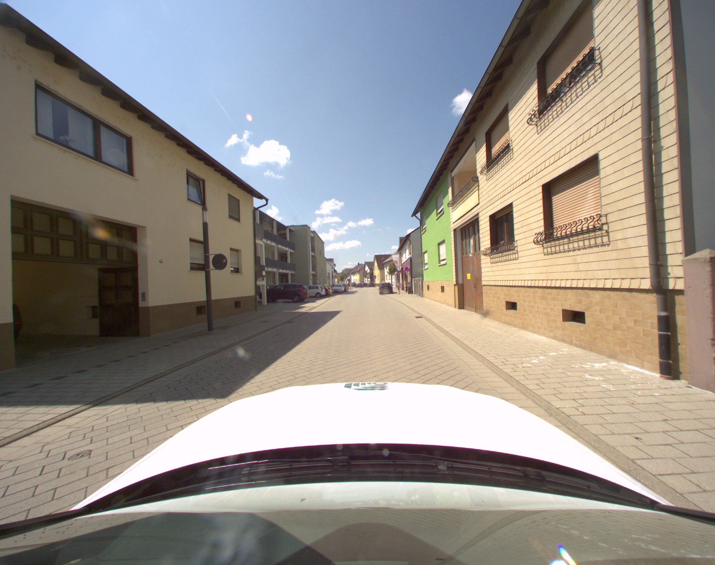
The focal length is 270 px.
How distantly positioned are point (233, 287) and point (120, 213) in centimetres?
649

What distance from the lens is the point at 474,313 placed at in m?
11.5

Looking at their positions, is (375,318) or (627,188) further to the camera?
(375,318)

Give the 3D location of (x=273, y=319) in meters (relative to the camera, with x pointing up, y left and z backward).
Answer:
(-1.83, 4.25, -12.82)

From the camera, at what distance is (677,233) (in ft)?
11.4

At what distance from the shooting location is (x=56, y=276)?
31.3ft

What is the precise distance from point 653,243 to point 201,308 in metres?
13.9

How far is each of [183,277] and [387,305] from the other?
11.6 meters

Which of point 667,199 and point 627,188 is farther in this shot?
point 627,188

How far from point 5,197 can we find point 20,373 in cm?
361

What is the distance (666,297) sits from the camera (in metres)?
3.70

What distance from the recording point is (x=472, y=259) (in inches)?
469

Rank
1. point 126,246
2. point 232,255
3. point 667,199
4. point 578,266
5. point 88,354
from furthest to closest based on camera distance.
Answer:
1. point 232,255
2. point 126,246
3. point 88,354
4. point 578,266
5. point 667,199

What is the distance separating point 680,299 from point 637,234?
1.08 m

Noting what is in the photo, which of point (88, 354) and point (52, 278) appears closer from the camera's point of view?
point (88, 354)

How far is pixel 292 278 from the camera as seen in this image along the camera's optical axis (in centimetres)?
3967

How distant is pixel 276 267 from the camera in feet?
105

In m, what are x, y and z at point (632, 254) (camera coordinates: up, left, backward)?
(0.40, -4.15, -4.10)

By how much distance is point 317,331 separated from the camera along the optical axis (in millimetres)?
8955

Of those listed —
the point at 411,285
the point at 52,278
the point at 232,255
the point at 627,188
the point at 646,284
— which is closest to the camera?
the point at 646,284

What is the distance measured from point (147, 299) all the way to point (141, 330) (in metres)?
1.00

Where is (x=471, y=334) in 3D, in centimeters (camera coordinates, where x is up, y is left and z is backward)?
(-145, -299, -736)

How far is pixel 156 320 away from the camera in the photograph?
9.19 meters
